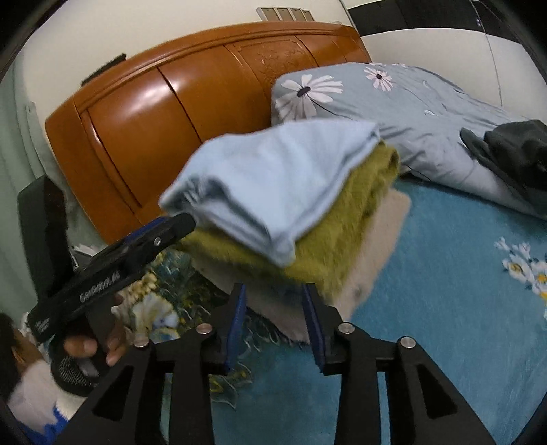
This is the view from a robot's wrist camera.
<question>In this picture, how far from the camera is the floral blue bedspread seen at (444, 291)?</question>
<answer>Around 20.6 cm.</answer>
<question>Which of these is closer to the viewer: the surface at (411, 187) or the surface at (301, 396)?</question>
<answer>The surface at (301, 396).</answer>
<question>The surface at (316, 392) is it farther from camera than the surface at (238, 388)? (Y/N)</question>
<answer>N.</answer>
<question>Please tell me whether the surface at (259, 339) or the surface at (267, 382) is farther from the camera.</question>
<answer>The surface at (259, 339).</answer>
